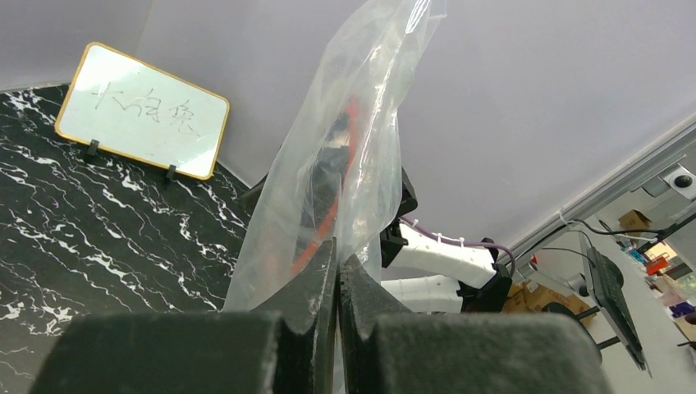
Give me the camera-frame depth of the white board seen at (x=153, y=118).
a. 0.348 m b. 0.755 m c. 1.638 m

b. 0.755 m

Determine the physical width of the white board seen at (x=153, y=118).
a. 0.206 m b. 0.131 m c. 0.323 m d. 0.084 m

a. 0.206 m

